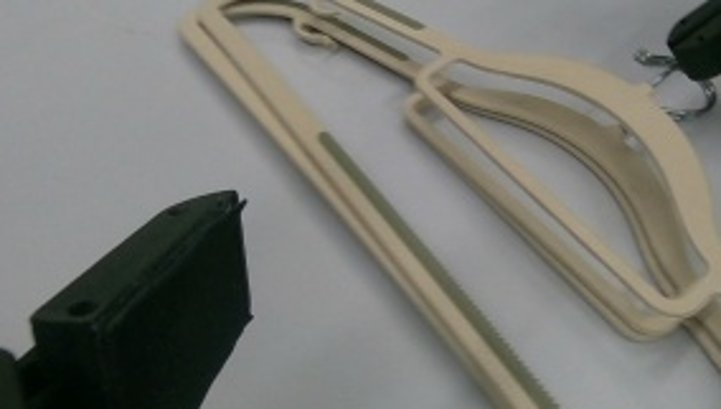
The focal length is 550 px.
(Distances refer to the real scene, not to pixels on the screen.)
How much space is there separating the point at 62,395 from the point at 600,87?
0.232 metres

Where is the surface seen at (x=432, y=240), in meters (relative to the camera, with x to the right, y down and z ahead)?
(0.031, 0.015, 0.228)

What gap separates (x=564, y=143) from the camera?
0.253m

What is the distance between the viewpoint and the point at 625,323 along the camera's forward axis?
198 millimetres

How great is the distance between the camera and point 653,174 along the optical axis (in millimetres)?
233

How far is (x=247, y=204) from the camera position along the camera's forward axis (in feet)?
0.810

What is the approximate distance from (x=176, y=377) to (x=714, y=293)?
0.640ft

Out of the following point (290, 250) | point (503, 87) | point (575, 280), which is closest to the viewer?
point (575, 280)

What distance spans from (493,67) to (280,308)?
15.3cm

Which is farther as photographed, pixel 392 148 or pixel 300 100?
pixel 300 100

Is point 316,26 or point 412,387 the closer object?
point 412,387

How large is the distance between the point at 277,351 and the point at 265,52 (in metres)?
0.174

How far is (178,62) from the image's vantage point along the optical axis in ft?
1.013

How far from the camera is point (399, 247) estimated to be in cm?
22.5

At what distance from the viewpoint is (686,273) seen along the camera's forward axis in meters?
0.205

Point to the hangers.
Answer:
(549,118)

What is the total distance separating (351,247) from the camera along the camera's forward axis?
9.03 inches

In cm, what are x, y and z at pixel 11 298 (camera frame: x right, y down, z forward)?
(-13.1, 3.5, 22.8)
